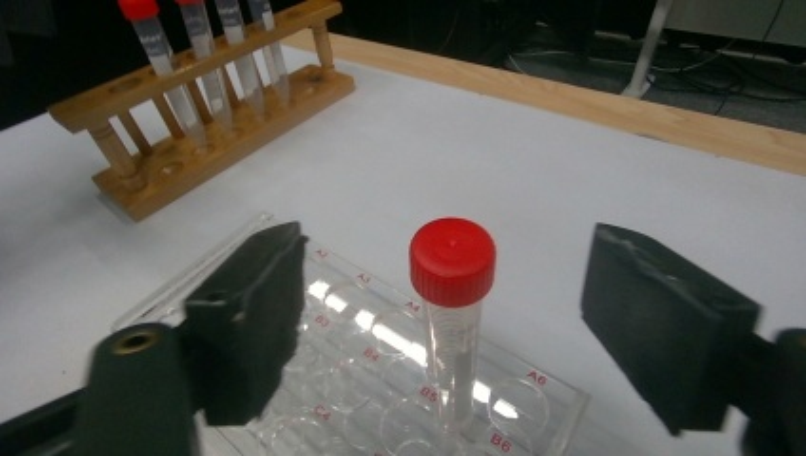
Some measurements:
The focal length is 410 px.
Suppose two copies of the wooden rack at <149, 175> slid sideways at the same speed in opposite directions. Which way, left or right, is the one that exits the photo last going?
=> right
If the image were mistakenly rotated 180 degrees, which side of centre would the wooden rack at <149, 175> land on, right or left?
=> right
